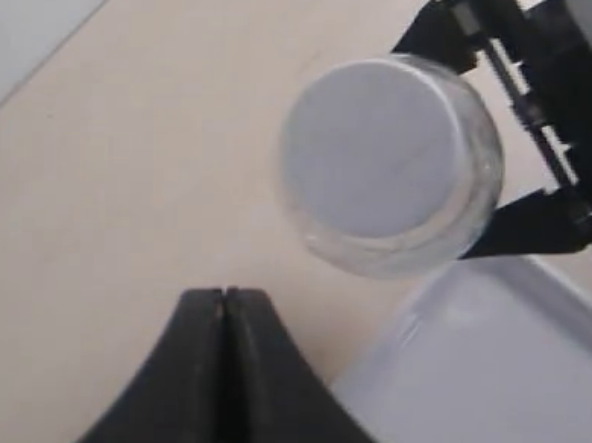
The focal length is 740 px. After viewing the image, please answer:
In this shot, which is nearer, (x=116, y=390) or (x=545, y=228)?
(x=545, y=228)

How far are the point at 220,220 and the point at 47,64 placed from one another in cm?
15.3

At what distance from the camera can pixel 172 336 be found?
3.91 inches

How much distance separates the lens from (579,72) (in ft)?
0.807

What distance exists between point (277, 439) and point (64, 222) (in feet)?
1.187

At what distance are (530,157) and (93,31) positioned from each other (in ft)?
0.949

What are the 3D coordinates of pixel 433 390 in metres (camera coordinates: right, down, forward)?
(0.068, 0.085, 0.399)

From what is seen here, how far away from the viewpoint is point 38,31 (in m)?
0.414

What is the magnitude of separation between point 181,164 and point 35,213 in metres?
0.089

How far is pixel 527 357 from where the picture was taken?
0.416m

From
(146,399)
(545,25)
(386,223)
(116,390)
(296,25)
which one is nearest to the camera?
(146,399)

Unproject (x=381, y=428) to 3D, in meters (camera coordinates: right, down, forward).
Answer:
(0.041, 0.101, 0.386)

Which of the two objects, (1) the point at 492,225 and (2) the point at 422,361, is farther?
(2) the point at 422,361

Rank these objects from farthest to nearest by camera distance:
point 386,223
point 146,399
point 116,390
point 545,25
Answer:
point 116,390 > point 545,25 > point 386,223 > point 146,399

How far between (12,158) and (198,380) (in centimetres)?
37.8

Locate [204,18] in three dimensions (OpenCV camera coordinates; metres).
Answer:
(-0.062, -0.137, 0.492)

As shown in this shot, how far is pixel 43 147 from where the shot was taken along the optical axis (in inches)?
17.13

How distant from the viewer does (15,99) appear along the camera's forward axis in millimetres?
441

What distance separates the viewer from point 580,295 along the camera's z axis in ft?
1.417

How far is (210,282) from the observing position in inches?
16.16

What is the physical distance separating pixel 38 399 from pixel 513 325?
0.250 meters

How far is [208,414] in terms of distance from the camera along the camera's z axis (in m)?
0.083

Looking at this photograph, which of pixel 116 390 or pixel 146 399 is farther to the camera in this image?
pixel 116 390
